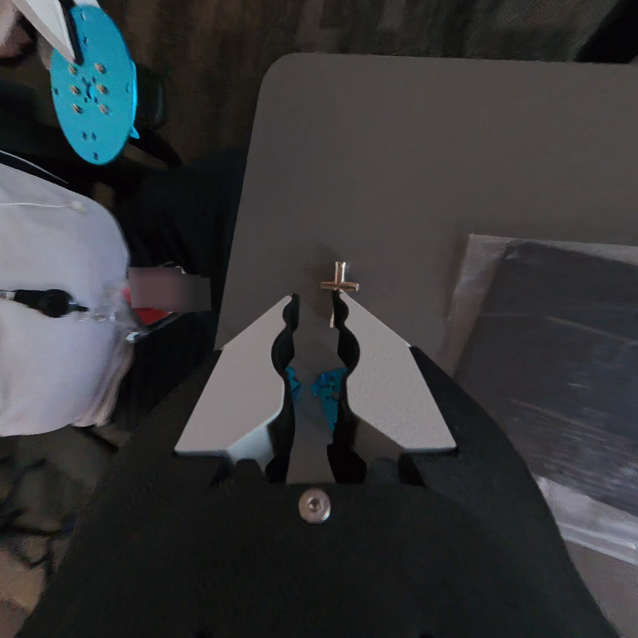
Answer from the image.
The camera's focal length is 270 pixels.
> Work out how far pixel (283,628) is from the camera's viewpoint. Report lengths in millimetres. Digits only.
37
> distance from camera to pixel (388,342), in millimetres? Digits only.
98
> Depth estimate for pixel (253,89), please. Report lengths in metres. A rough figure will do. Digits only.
0.92
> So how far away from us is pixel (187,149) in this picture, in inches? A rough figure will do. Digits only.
40
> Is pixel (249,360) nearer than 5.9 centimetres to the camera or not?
nope
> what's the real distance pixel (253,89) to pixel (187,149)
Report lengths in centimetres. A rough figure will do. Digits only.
33
